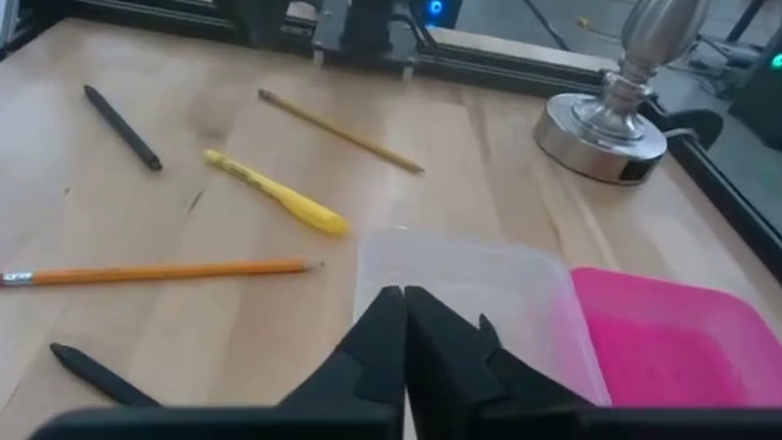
Prompt: In the camera's image, would moving the yellow highlighter at (313, 214) straight to the right head it toward the black pen at (96, 99)?
Response: No.

Prompt: After the wrist spins the camera half a turn around its viewing axis, where would the black pencil at (91, 372) be relative to the yellow highlighter at (313, 214): right or left?
Response: Right.

Prompt: If an editor dragged the two together until they overlapped, respecting occlusion by depth, which of the black pen at (96, 99) or the black pencil at (91, 372) would stay fully visible?
Response: The black pencil.

Prompt: Were the two exactly the same model, which would appear bigger in this gripper's view, the black pen at (96, 99) or the black pencil at (91, 372)?
Response: The black pencil.

